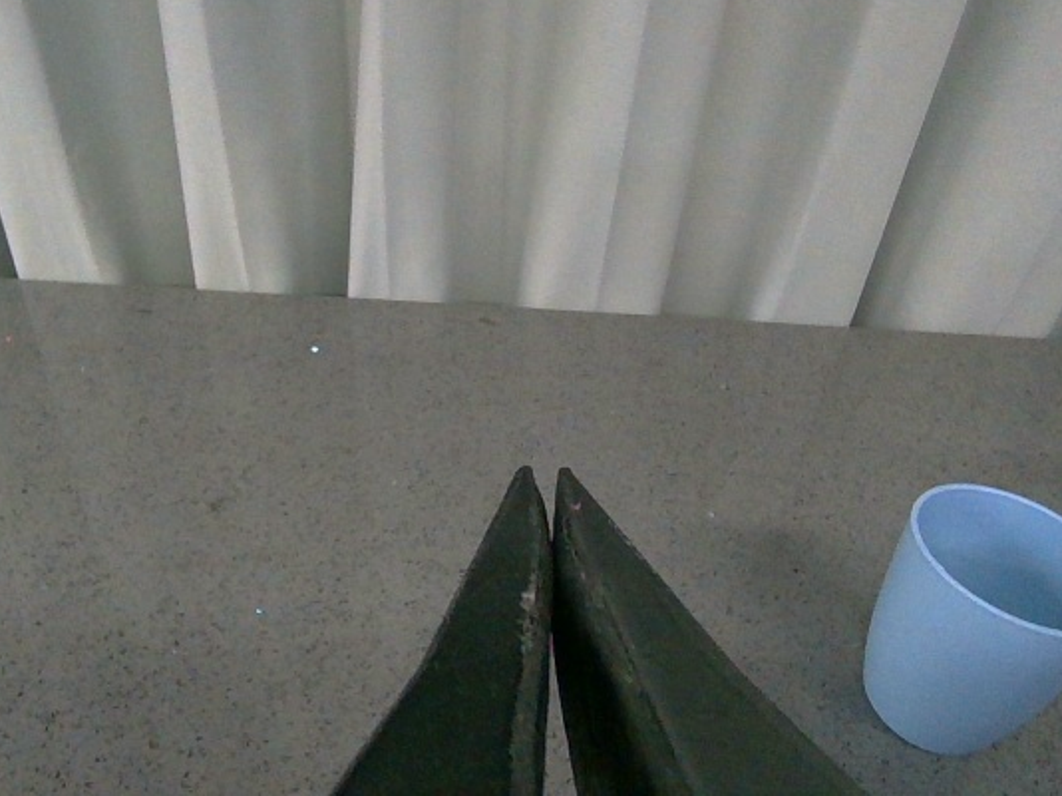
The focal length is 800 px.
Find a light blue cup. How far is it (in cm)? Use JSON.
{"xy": [983, 625], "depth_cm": 29.2}
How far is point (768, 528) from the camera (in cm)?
46.9
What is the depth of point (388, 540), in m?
0.45
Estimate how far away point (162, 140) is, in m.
0.63
